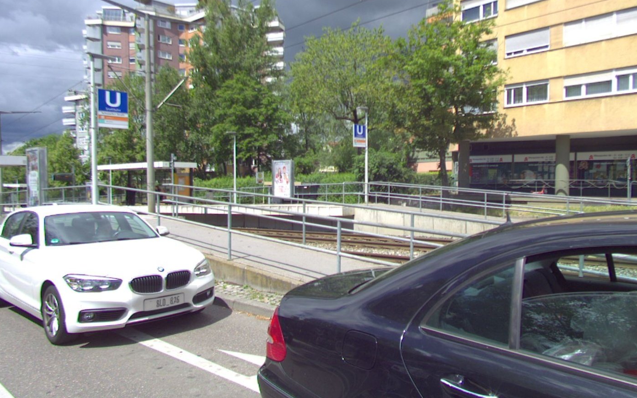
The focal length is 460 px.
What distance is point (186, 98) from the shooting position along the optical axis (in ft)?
176

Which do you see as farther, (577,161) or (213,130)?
(213,130)

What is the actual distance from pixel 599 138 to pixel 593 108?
14.1 feet

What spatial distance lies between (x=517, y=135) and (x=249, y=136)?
36.6 m

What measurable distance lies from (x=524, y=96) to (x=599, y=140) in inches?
212

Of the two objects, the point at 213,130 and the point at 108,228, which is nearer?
the point at 108,228

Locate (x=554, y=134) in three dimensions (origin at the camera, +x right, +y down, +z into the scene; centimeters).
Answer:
(1284, -342, 2430)

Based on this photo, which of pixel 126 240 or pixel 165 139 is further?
pixel 165 139

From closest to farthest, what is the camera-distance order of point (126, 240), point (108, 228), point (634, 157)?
point (126, 240), point (108, 228), point (634, 157)

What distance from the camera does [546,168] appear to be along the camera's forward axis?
28326mm

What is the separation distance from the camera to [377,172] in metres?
30.3

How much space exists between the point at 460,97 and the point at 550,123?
17.4ft

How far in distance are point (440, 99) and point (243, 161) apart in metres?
28.6

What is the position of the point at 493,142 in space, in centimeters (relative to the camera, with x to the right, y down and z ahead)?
(1142, -357, 2924)

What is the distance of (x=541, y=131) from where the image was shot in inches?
971

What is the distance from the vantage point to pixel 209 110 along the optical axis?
6514cm

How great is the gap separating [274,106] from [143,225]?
45.6m

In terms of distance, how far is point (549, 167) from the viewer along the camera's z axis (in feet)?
92.5

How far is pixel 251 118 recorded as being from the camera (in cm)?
5157

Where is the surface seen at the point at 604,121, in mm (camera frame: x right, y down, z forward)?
(14404, -3804, 22363)

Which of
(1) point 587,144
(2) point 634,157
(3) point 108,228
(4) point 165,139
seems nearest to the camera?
(3) point 108,228

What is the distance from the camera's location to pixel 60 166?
70177 millimetres

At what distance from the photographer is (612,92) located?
72.7 feet
